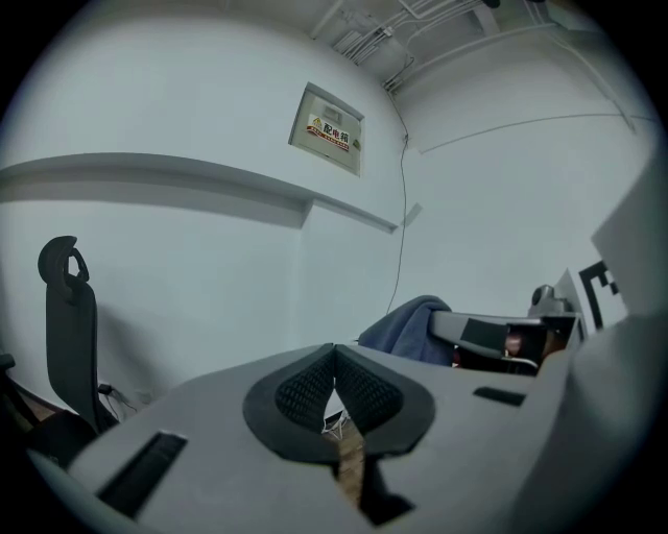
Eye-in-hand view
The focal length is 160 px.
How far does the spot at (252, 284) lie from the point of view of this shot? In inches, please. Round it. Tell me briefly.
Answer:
In camera coordinates, the spot at (252, 284) has a depth of 28 in.
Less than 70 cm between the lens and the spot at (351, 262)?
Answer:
no
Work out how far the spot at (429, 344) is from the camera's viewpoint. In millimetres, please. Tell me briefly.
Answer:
From the viewpoint of this photo, the spot at (429, 344) is 127 mm away.
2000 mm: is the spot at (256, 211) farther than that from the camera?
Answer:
no
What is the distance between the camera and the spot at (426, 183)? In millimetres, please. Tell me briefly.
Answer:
The spot at (426, 183) lies at roughly 973 mm from the camera.
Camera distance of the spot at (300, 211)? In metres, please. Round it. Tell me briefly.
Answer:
Looking through the camera, the spot at (300, 211) is about 0.82 m away.
